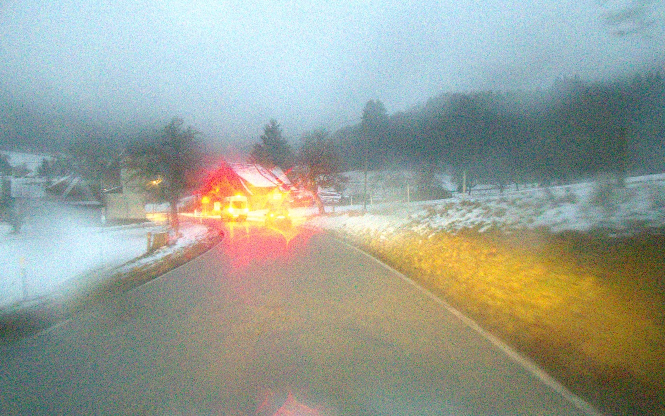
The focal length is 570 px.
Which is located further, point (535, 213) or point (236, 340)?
point (535, 213)

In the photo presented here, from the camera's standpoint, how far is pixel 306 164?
48.7 metres

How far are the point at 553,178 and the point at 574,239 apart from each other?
11.3ft

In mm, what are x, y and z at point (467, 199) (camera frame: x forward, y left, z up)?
(18942, -4471, 268)

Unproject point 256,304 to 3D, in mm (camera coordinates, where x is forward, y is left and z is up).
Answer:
(8941, 1189, -1426)

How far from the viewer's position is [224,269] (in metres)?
14.2

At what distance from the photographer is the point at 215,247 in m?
23.1

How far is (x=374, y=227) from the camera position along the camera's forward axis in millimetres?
24437

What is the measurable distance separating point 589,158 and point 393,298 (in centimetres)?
435

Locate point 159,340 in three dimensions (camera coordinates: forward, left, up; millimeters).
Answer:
(6664, 2016, -1463)

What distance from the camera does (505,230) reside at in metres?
10.7

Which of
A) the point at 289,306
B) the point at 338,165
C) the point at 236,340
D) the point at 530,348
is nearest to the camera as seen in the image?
the point at 530,348

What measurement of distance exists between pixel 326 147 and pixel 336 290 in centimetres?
3966

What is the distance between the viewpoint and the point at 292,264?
1509 centimetres

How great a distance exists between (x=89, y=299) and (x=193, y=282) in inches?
86.9

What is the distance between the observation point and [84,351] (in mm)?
6274

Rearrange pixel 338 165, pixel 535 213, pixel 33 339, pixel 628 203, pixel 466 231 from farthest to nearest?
pixel 338 165 > pixel 466 231 > pixel 535 213 > pixel 628 203 > pixel 33 339

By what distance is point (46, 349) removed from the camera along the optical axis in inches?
255

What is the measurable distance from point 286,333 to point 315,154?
4057 cm

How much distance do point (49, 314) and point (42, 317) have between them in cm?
10

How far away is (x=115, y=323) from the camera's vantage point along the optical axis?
785 centimetres

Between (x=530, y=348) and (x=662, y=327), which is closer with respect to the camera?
(x=662, y=327)

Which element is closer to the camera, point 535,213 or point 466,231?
point 535,213
